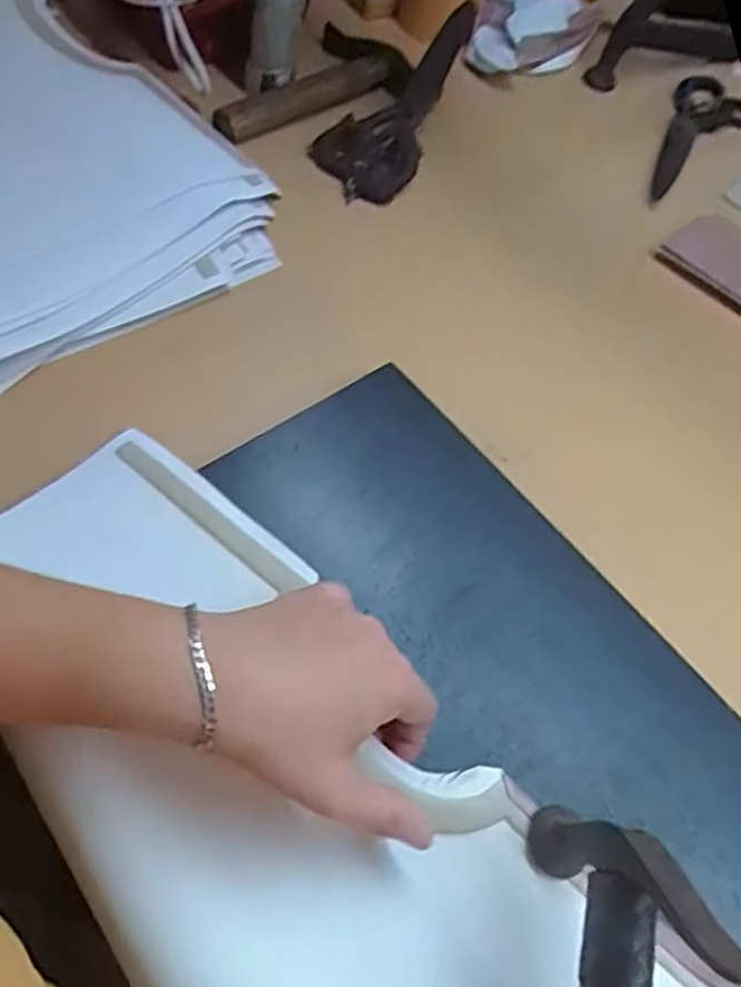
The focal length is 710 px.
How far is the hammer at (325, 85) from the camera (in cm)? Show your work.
Edges: (211, 121), (408, 60)
Actual size parallel to the image plane ≈ 17.8 cm
Size in pixels = √((408 - 211)² + (121 - 60)²) = 206 px
Depth = focal length · actual size / size in pixels = 710 · 17.8 / 206 = 61.3 cm
